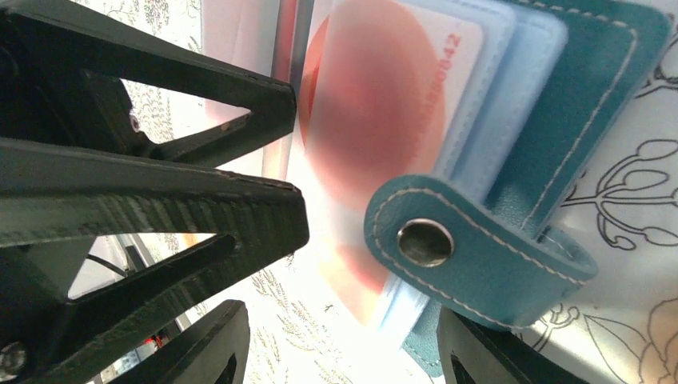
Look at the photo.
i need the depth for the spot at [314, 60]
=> 98 millimetres, roughly.
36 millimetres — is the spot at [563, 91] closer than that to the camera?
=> No.
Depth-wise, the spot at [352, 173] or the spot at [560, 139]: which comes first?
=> Going with the spot at [560, 139].
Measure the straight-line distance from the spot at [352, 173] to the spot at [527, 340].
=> Best guess: 61 millimetres.
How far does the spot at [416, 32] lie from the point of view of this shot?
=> The depth is 69 millimetres.
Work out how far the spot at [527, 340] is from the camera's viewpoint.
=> About 84 millimetres from the camera.
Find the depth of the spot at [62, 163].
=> I'd say 55 millimetres.
